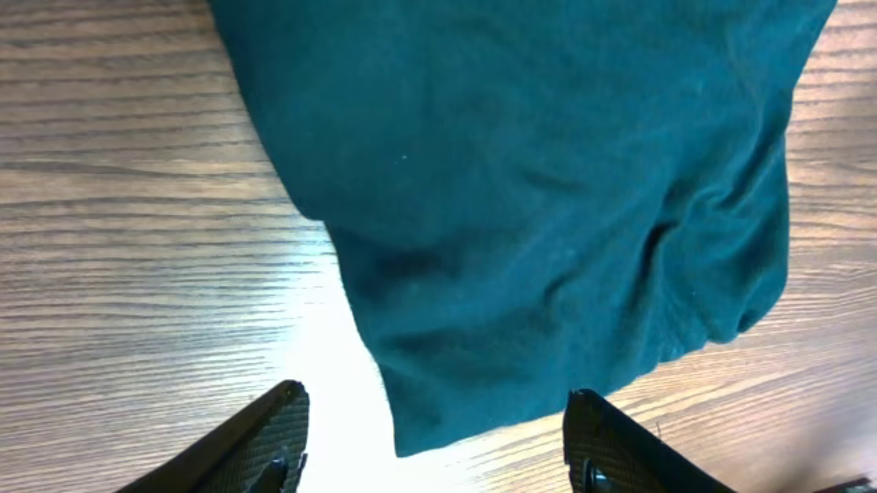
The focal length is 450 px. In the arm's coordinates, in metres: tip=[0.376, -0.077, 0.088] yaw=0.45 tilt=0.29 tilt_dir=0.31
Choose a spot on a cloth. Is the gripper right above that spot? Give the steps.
Cloth: at (525, 144)
Where the gripper would land: (377, 241)
Gap right in the picture ≈ 0.055 m
Gap up in the picture ≈ 0.032 m
Picture right, in the arm's axes = (cos(yaw), sin(yaw)) = (cos(0.45), sin(0.45)) = (0.900, 0.435)
Picture up, in the arm's axes = (-sin(yaw), cos(yaw)) = (-0.435, 0.900)
Move = gap right × picture right + gap up × picture up = 0.055 × (0.900, 0.435) + 0.032 × (-0.435, 0.900) = (0.036, 0.053) m
New position = tip + move = (0.376, -0.077) + (0.036, 0.053) = (0.412, -0.024) m
Distance to move = √(0.036² + 0.053²) = 0.064 m
Lined up (within 0.02 m)? 0.064 ≥ 0.02, so no
